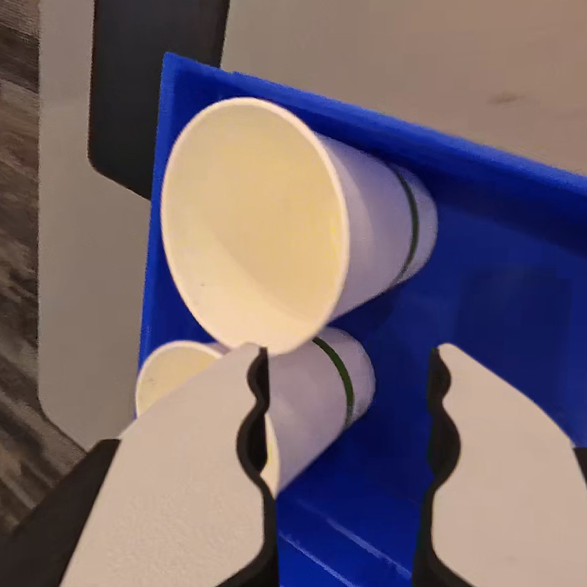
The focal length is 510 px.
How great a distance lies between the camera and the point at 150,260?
0.811ft

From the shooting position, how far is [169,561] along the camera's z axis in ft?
0.222

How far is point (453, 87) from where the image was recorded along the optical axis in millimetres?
255

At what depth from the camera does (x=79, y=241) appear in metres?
0.460

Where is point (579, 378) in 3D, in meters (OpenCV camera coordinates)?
(0.139, 0.042, 0.229)

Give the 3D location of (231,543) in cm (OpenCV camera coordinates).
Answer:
(-0.9, 3.6, 7.0)

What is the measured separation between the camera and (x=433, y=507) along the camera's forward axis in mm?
74

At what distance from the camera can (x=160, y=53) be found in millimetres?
369

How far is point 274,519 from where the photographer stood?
0.073 metres

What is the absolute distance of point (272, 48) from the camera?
316 millimetres

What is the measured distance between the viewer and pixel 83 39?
1.352 ft
